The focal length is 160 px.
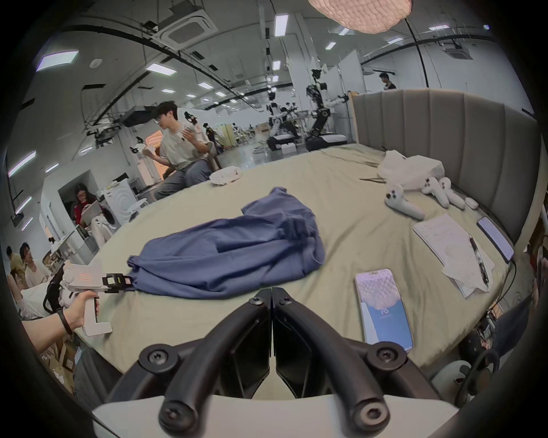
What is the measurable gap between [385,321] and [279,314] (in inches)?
7.96

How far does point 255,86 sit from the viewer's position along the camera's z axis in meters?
5.46

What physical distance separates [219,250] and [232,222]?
12.4 cm

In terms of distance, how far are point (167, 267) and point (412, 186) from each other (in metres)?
0.76

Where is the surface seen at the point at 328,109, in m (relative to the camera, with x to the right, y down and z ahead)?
(0.843, -1.724, 2.065)

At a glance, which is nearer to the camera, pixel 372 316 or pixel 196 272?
pixel 372 316

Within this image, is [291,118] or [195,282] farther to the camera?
[291,118]

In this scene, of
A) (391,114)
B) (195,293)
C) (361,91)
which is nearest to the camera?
(195,293)

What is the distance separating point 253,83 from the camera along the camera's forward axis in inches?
211.32

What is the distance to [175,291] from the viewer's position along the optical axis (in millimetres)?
306

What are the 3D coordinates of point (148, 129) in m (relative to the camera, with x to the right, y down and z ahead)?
(-5.625, -3.997, 5.055)

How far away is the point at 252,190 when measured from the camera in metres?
0.68

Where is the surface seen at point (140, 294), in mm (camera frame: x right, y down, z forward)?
(-365, 205, 310)

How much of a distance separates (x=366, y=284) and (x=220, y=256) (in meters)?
0.29

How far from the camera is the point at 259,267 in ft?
0.99

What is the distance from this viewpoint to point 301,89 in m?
4.25

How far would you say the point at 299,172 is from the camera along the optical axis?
2.405 ft

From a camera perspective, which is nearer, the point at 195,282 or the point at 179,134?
the point at 195,282

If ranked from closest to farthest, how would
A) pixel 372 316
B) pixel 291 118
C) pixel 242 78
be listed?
pixel 372 316 < pixel 291 118 < pixel 242 78

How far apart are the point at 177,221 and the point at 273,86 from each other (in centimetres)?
725.9

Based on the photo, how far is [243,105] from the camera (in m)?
5.66

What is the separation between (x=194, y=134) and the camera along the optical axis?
122.9cm

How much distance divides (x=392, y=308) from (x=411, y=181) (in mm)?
408
